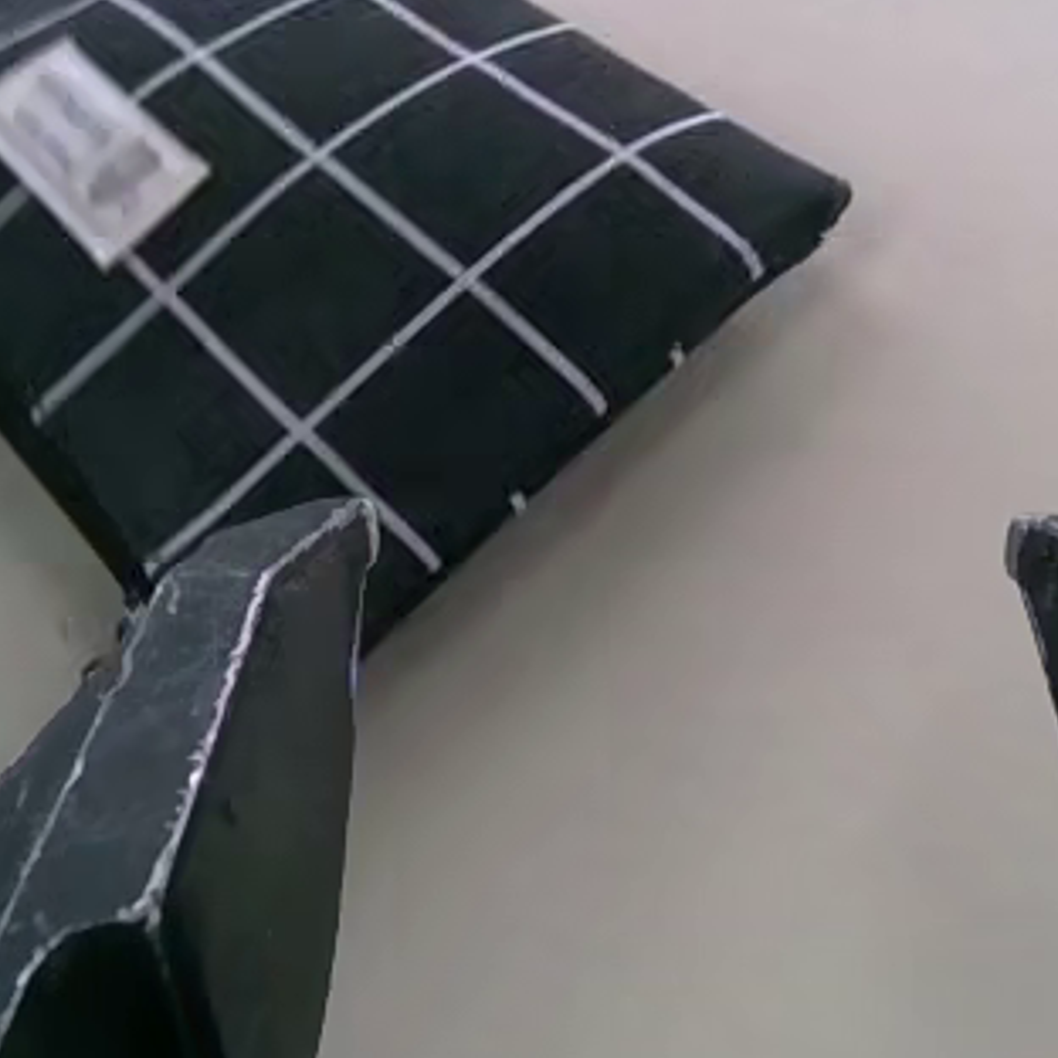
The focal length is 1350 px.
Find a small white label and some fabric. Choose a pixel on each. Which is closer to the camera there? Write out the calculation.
Small white label: at (55, 120), depth ≈ 25.2 cm
Fabric: at (462, 228), depth ≈ 21.9 cm
Compare the depths: 21.9 < 25.2
Answer: fabric
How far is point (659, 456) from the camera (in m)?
0.21
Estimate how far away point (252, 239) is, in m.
0.23
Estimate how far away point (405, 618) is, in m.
0.21
